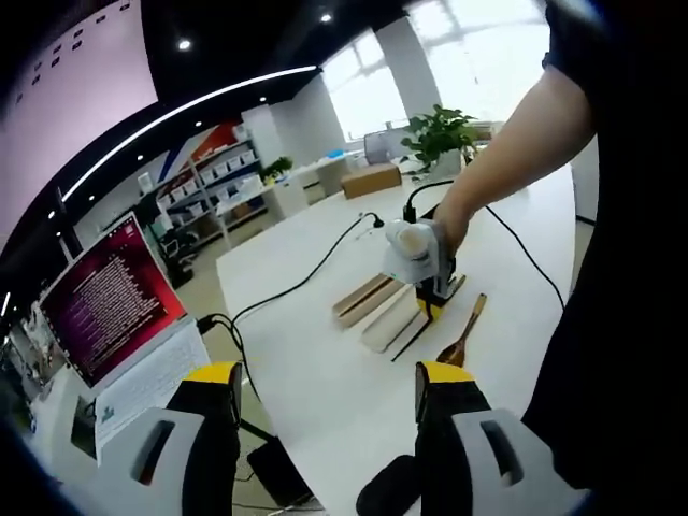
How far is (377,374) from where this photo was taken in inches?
12.18

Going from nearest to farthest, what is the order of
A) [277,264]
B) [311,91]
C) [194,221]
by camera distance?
[277,264] < [311,91] < [194,221]

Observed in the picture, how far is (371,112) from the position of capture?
3.259 metres

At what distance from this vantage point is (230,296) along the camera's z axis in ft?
2.164

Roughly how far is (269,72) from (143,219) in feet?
11.745

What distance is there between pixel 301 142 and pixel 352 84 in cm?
251.6

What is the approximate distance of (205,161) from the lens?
4.465m

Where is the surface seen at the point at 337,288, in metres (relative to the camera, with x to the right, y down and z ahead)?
(0.000, 0.067, 0.526)

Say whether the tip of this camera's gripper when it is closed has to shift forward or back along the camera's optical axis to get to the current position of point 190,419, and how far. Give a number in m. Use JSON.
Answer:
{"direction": "back", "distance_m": 0.073}

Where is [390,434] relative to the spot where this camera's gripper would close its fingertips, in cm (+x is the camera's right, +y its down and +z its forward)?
(7.2, 17.4, 9.7)

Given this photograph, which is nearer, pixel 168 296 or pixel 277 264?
pixel 168 296

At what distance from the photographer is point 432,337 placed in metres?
0.331

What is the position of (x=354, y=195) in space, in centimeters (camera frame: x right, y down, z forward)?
(8.5, -31.8, 108.7)

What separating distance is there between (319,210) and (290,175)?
88.15 inches

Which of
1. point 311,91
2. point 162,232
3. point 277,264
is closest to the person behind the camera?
point 277,264

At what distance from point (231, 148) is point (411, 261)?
5814 millimetres

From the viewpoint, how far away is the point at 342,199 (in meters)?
1.135

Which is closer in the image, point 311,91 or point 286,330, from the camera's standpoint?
point 286,330

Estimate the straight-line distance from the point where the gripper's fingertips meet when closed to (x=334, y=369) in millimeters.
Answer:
253

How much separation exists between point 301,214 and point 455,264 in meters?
0.952

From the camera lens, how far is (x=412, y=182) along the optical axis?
3.451 feet

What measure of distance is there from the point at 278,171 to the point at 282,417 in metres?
3.501

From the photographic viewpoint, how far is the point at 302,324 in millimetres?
462

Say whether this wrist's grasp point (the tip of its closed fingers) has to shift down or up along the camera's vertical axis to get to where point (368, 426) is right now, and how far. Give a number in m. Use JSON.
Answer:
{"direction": "down", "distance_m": 0.172}

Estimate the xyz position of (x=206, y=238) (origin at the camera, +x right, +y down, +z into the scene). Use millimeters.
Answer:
(-3110, -517, 4793)

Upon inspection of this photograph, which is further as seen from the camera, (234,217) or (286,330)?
(234,217)

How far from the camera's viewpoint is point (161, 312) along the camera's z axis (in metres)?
0.327
